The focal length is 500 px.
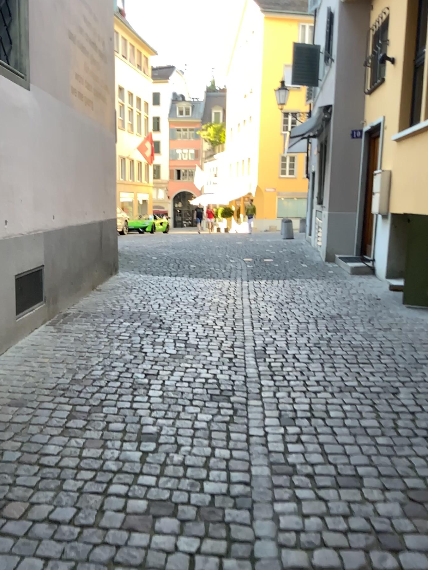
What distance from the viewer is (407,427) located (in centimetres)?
287

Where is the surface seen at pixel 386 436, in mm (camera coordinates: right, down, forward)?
(937, 825, 2766)

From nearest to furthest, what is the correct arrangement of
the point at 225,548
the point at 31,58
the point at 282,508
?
the point at 225,548 < the point at 282,508 < the point at 31,58

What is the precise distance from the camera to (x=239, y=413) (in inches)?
121

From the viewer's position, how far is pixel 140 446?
8.55 ft

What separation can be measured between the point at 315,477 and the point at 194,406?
980mm

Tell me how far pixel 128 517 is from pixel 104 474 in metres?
0.34

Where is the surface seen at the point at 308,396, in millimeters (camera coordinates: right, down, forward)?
(622, 736, 3344)

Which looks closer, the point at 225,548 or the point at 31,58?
the point at 225,548

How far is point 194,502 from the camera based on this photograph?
7.03 ft

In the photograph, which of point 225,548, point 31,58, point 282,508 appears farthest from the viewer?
point 31,58

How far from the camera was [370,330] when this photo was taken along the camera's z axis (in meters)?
4.92

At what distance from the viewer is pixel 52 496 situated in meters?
2.13

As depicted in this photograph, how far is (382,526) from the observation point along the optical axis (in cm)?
201

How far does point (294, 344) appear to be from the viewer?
451 centimetres

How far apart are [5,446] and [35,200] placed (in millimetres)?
2468

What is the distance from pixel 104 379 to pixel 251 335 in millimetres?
1729

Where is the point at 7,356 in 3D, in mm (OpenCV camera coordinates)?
(-1595, 552, 3884)

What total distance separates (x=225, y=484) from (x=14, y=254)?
260 cm

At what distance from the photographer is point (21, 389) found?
10.6ft

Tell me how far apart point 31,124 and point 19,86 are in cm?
36

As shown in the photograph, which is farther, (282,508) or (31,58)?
(31,58)
